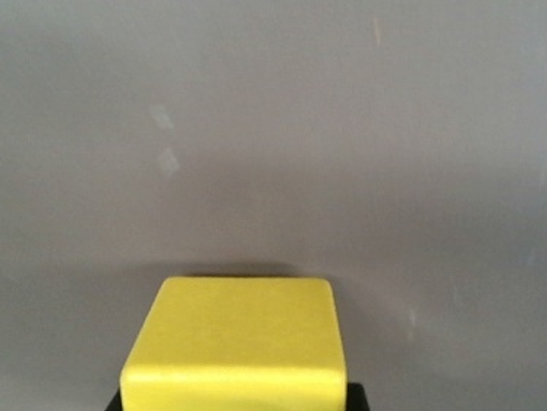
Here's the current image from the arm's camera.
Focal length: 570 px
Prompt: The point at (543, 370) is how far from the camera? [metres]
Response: I'd estimate 0.193 metres.

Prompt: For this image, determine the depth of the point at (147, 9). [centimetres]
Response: 16.6 centimetres from the camera.

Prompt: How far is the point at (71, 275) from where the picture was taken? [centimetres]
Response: 18.7 centimetres.

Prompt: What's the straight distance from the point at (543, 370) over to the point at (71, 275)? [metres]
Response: roughly 0.163 metres

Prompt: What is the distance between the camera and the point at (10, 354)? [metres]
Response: 0.194 metres from the camera.

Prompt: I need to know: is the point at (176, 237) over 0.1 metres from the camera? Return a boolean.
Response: True

